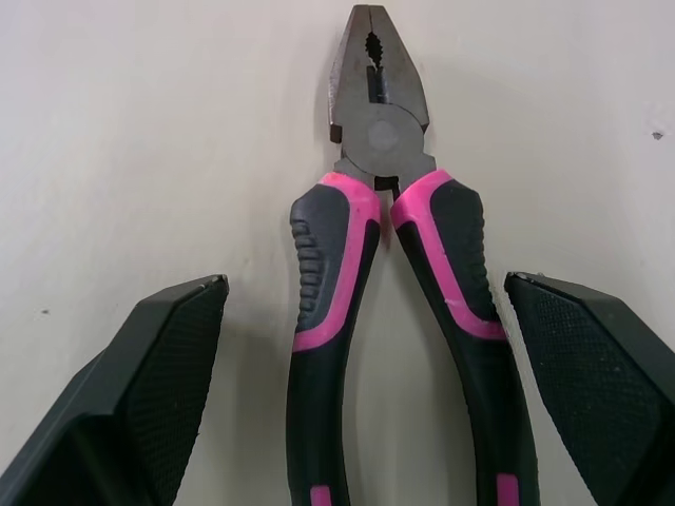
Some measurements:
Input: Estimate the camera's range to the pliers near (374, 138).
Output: ~11 centimetres
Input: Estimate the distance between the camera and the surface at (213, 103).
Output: ~13 centimetres
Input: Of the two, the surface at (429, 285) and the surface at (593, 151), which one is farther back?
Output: the surface at (593, 151)
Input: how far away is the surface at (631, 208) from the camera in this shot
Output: ~13 centimetres
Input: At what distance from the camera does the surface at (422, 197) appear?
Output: ~10 centimetres
